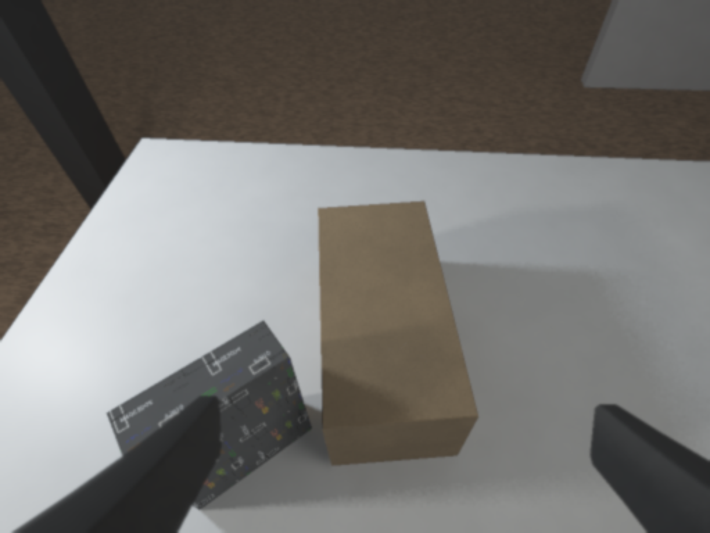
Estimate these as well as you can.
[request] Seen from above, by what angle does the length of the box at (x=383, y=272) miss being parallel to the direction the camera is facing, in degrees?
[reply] 2
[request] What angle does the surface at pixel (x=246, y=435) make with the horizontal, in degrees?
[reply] 90
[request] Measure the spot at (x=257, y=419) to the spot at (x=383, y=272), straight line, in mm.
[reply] 157
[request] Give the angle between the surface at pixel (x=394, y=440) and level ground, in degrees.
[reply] 90
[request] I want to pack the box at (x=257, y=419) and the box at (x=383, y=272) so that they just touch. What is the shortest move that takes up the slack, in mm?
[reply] 16
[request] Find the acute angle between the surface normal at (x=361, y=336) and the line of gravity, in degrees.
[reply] 0
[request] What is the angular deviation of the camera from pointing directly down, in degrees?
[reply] 39
